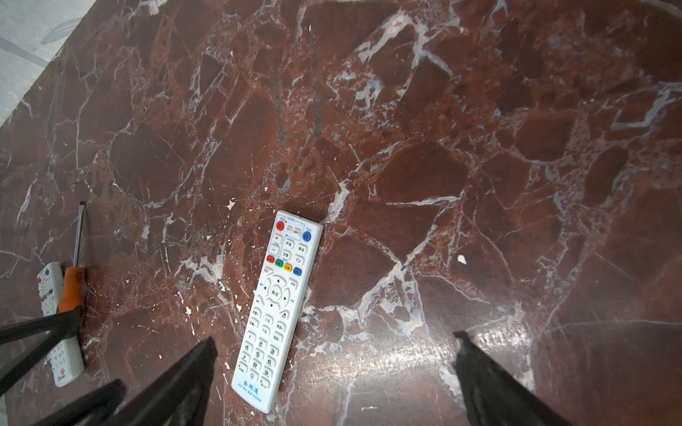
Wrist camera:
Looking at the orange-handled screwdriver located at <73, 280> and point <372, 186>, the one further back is the orange-handled screwdriver located at <73, 280>.
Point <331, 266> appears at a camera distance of 235 millimeters.
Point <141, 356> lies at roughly 326 millimeters from the camera.
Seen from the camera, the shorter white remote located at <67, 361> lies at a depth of 353 millimeters.
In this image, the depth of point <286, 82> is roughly 253 millimeters.
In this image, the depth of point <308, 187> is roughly 244 millimeters.
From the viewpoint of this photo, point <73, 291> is 358 millimeters away.
